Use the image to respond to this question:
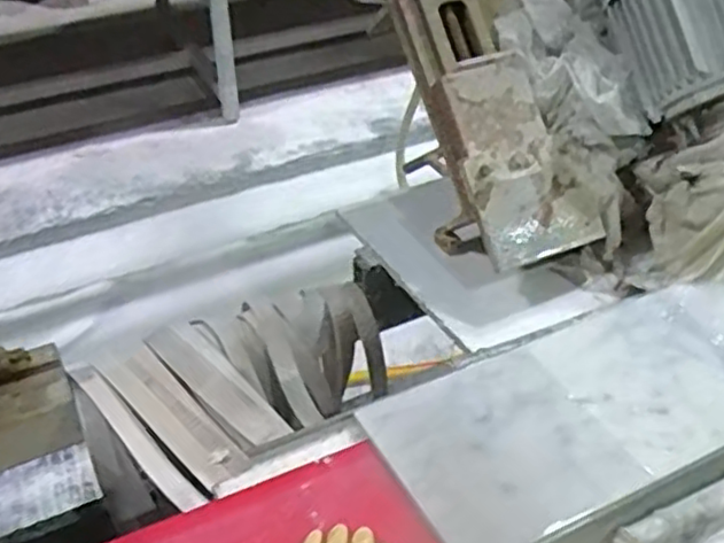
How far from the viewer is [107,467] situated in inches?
48.08

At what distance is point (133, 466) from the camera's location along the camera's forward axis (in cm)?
123.1

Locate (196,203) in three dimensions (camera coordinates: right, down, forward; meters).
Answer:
(-0.591, -0.239, 2.733)

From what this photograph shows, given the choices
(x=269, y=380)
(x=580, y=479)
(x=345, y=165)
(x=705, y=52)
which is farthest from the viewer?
(x=345, y=165)

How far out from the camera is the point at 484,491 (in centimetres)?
66.1

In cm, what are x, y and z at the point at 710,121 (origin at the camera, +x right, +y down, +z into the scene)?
(44.6, -19.1, 99.8)

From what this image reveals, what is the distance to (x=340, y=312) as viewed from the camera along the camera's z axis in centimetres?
135.1

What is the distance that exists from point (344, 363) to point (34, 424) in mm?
538

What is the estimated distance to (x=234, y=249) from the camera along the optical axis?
2362 millimetres

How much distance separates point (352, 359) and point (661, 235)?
61.7 centimetres

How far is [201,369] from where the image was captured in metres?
1.142

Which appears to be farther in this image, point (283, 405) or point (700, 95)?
point (283, 405)

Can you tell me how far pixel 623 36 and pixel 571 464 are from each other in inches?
23.24

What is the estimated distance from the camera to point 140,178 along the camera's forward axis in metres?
2.774

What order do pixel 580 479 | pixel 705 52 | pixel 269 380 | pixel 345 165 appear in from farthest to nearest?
1. pixel 345 165
2. pixel 269 380
3. pixel 705 52
4. pixel 580 479

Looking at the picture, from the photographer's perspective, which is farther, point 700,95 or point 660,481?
point 700,95

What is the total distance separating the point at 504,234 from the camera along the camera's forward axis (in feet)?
3.098

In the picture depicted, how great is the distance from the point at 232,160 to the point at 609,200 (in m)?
2.015

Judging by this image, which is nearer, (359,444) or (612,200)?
(359,444)

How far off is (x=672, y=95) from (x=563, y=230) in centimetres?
20.8

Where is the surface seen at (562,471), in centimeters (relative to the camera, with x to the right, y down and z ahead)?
(18.2, 18.1, 67.9)

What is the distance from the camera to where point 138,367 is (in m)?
1.159

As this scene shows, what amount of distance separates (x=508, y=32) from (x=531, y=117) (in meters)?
0.118
